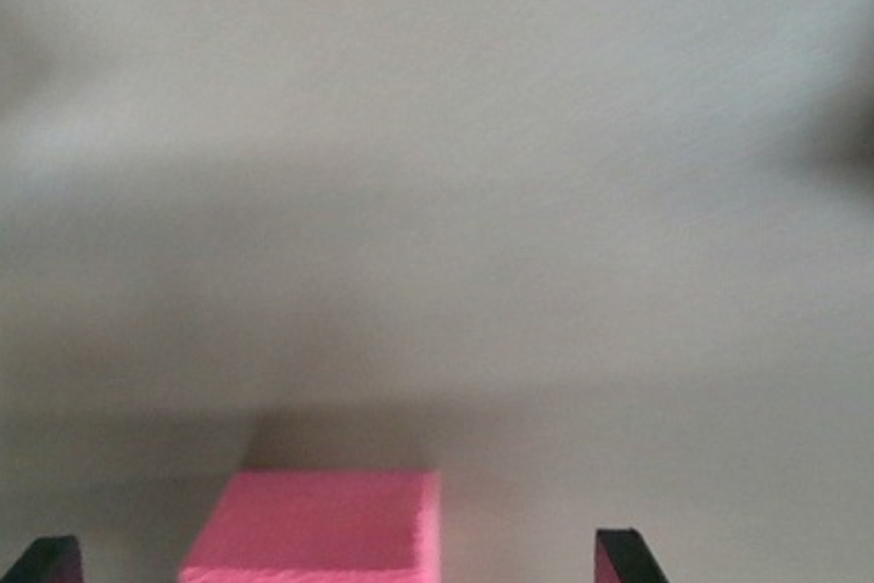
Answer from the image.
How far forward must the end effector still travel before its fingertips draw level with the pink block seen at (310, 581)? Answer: 2.7 centimeters
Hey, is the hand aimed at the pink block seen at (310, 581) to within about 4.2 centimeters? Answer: Yes
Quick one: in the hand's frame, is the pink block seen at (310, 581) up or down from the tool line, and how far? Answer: Down by 2.2 centimeters
